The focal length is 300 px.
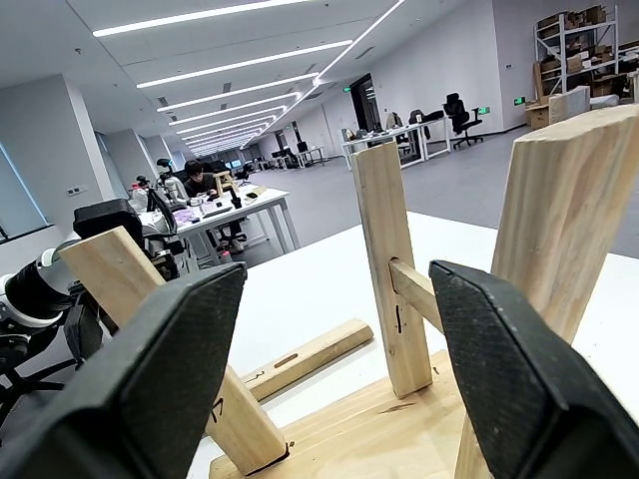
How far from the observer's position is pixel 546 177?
0.272 feet

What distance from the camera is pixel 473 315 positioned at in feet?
0.235

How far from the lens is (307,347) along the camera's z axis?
0.390 meters

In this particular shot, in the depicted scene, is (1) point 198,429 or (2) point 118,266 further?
(2) point 118,266

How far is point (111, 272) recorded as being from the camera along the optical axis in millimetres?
181

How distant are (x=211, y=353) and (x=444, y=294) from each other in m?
0.066

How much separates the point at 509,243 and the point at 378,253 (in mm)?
128

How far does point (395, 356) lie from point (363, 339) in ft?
0.457

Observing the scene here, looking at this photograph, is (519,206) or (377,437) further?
(377,437)

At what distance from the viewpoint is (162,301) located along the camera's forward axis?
6.7 cm

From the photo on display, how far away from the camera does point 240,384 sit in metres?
0.221

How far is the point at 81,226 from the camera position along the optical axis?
257 mm

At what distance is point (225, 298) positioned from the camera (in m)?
0.087

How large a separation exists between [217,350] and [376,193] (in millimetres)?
156

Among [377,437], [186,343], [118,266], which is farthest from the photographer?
[377,437]

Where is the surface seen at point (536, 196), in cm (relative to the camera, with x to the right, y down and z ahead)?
(5.8, -1.6, 8.7)

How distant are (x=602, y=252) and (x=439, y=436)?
0.602ft

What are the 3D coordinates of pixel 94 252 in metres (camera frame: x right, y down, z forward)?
(-0.139, 0.000, 0.177)

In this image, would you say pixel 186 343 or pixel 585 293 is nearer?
pixel 186 343

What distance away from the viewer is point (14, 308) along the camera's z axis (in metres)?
0.311

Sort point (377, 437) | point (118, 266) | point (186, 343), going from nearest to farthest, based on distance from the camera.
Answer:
point (186, 343), point (118, 266), point (377, 437)

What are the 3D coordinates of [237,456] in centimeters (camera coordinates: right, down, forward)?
(-7.3, 15.5, 23.1)

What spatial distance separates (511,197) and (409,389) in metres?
0.221
